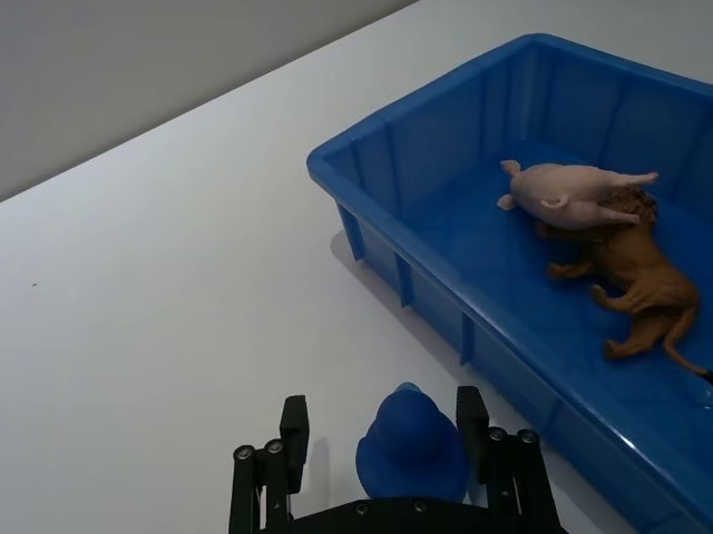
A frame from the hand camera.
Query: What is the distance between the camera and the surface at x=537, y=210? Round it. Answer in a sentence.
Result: The estimated depth of the surface at x=537, y=210 from the camera is 21 centimetres.
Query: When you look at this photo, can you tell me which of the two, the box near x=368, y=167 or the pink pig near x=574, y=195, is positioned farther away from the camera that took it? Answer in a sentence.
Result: Comparing how far the box near x=368, y=167 and the pink pig near x=574, y=195 are from the camera, the farther is the box.
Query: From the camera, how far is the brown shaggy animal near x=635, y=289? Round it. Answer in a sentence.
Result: The depth at the brown shaggy animal near x=635, y=289 is 20 centimetres.
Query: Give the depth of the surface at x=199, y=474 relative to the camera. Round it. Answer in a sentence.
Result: The surface at x=199, y=474 appears at a camera distance of 21 centimetres.
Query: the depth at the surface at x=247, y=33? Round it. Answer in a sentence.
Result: The surface at x=247, y=33 is at a depth of 44 centimetres.
